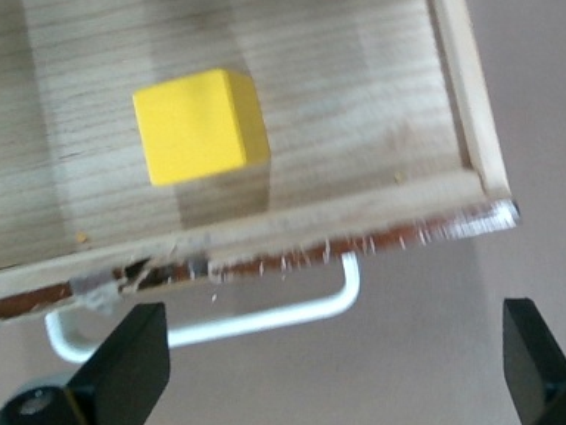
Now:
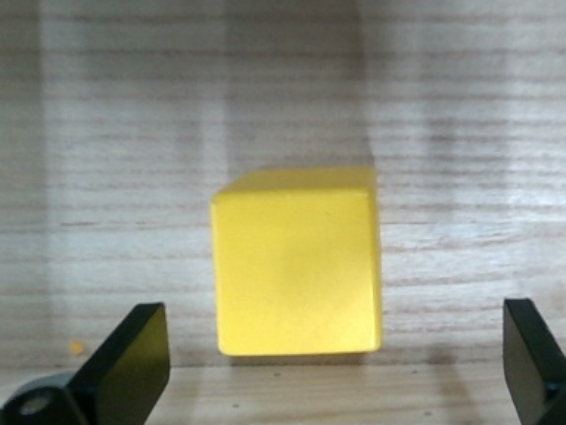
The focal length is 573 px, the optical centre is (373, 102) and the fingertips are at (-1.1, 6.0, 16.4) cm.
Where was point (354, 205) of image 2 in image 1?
[216, 79]
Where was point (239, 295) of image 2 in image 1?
[157, 146]
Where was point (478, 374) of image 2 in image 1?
[341, 197]
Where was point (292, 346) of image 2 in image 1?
[192, 171]
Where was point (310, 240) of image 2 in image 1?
[193, 105]
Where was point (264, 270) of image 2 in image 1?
[168, 127]
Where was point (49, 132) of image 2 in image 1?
[43, 99]
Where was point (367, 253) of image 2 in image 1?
[227, 105]
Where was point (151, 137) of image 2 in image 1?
[107, 89]
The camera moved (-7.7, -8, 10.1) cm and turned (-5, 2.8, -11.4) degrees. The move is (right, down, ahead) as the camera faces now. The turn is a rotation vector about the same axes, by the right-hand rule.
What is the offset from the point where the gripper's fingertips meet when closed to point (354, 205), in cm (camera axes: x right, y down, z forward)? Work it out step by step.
Same point in image 1: (216, 79)
Lens distortion: small
Without the rotation = (216, 79) rotated by (5, -2.8, 11.4) degrees = (197, -6)
Shift in y = -6 - 205 = -211 px
Pixels from centre = -6 - 102 = -108 px
Depth = (focal length × move down - pixels from centre × move ahead) / shift = (573 × (-8) - (-108) × 10.1) / (-211) = (-4584 - (-1090.8)) / (-211) = -3493.2 / (-211) = 16.6 cm
Right of the camera = (x - centre x) × depth / focal length = (354 - 373) × 16.6 / 573 = -0.6 cm
Down from the camera = (y - centre y) × depth / focal length = (205 - 102) × 16.6 / 573 = 3.0 cm
From the fingertips = (right, down, depth) - fingertips = (-0.6, 3.0, 16.6) - (-1.1, 6.0, 16.4) = (0.5, -3.0, 0.2) cm
Between the fingers? no
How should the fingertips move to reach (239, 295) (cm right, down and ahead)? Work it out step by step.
Same point in image 1: (157, 146)
Lens distortion: small
Without the rotation = (157, 146) rotated by (5, -2.8, 11.4) degrees = (125, 49)
Shift in y = 49 - 295 = -246 px
Pixels from centre = 49 - 102 = -53 px
Depth = (focal length × move down - pixels from centre × move ahead) / shift = (573 × (-8) - (-53) × 10.1) / (-246) = (-4584 - (-535.3)) / (-246) = -4048.7 / (-246) = 16.5 cm
Right of the camera = (x - centre x) × depth / focal length = (239 - 373) × 16.5 / 573 = -3.9 cm
Down from the camera = (y - centre y) × depth / focal length = (295 - 102) × 16.5 / 573 = 5.6 cm
From the fingertips = (right, down, depth) - fingertips = (-3.9, 5.6, 16.5) - (-1.1, 6.0, 16.4) = (-2.8, -0.4, 0.1) cm
Between the fingers? maybe
